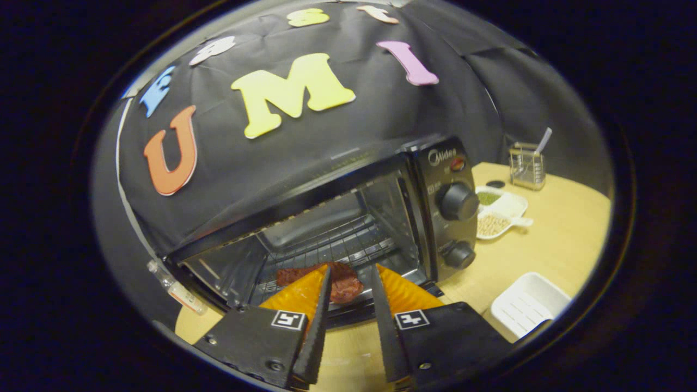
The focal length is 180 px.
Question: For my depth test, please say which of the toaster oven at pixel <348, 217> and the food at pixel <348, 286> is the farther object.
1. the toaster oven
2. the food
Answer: 1

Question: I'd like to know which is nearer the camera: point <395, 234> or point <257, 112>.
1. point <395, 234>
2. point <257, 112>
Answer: 1

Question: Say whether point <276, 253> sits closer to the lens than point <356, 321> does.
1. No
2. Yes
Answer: 1

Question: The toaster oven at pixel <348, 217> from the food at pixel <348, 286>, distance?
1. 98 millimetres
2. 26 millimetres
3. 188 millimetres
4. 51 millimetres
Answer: 3

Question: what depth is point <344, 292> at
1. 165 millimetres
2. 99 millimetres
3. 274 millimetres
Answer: 1

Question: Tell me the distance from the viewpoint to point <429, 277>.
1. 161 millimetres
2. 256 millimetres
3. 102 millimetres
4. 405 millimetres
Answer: 1

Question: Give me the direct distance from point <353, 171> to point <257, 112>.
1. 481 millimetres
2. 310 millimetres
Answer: 1

